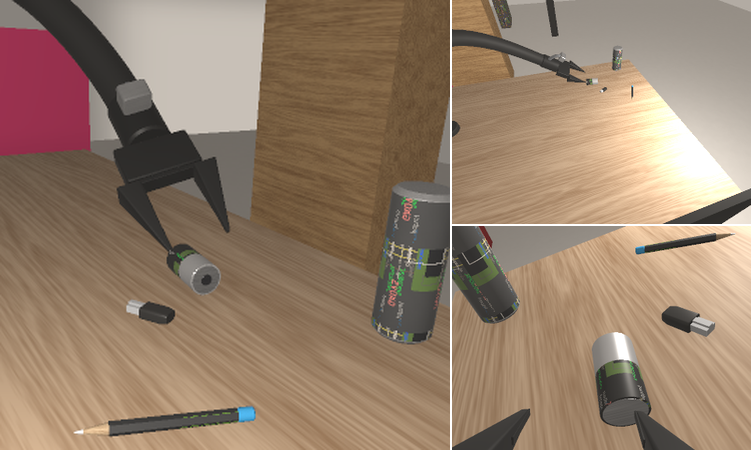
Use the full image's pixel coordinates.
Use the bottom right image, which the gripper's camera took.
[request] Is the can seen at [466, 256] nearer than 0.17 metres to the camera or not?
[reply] nope
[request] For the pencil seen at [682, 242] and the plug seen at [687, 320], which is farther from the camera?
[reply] pencil
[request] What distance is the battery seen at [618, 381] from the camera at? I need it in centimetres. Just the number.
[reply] 16.9
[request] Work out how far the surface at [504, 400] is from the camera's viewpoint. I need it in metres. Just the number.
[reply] 0.226
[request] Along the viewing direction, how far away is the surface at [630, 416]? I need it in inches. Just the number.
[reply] 6.8
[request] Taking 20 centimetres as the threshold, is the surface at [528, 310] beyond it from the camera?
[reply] yep
